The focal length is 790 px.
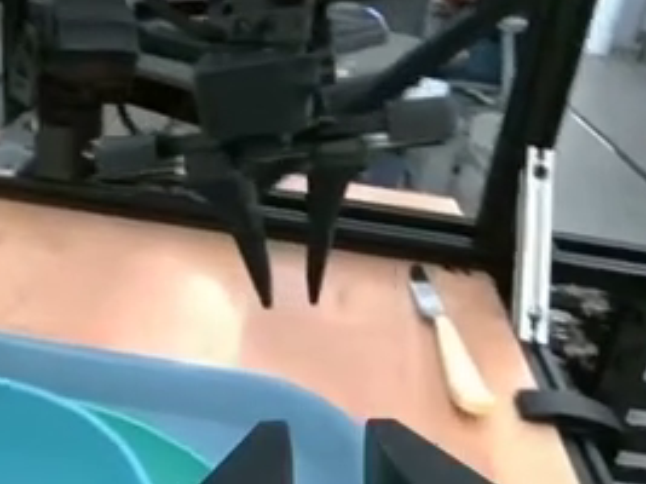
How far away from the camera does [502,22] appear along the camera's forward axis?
58.3cm

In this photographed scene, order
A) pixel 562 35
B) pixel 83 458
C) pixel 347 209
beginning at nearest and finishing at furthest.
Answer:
pixel 83 458 < pixel 562 35 < pixel 347 209

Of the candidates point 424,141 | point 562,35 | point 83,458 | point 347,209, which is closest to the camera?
point 83,458

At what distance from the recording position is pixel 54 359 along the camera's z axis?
39.5 centimetres

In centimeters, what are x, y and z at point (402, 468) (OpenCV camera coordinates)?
(0.9, 2.6, 8.7)

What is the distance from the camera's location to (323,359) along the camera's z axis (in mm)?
484

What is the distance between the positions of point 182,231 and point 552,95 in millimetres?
298

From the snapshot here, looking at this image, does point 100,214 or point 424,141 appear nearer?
point 424,141

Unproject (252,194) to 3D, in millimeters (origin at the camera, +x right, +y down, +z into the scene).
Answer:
(-37, -23, 405)

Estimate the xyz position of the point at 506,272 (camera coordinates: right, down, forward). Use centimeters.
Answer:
(14.1, 2.5, 62.5)

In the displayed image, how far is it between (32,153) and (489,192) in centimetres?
38.7

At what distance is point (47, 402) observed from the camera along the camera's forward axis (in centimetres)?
24.9

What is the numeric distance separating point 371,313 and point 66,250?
0.226 meters

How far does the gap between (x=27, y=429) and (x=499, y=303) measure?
41.8cm

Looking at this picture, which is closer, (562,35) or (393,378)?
(393,378)

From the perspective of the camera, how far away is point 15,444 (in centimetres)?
25.1

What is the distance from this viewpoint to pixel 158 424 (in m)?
0.388

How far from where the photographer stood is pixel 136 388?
39.8 cm

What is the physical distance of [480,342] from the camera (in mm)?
540

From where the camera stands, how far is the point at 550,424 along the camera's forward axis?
459 mm

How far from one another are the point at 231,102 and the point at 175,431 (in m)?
0.165

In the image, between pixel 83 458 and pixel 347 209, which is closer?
pixel 83 458

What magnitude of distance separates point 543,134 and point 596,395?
0.759 ft
